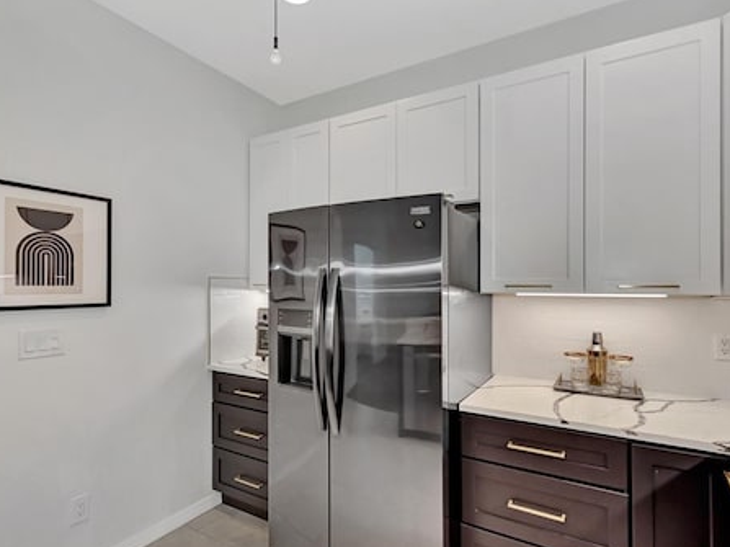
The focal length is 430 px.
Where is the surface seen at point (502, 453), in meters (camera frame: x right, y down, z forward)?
(0.56, 0.73, 1.71)

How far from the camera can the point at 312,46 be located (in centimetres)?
250

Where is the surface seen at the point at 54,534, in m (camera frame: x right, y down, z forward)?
(-1.42, 1.20, 1.94)

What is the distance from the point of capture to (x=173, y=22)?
232 centimetres

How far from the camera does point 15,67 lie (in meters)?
1.87

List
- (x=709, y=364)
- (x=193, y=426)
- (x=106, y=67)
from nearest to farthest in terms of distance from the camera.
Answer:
1. (x=709, y=364)
2. (x=106, y=67)
3. (x=193, y=426)

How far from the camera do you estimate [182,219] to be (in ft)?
8.41

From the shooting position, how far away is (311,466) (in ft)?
6.55

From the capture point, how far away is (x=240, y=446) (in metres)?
2.57

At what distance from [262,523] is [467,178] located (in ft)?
7.55

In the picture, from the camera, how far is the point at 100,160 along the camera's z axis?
2170 mm

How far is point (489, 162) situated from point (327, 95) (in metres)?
1.51

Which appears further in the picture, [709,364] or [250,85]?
[250,85]

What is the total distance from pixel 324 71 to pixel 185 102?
875mm

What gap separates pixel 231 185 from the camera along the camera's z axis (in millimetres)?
2884

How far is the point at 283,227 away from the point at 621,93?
1592mm

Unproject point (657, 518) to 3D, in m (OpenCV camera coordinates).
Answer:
(1.00, 0.84, 1.41)

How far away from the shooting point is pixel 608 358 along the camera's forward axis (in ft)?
6.55

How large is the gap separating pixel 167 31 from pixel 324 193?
120 centimetres

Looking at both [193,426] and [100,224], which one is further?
[193,426]

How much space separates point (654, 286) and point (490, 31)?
1.59 meters

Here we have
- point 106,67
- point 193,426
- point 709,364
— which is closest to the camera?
point 709,364
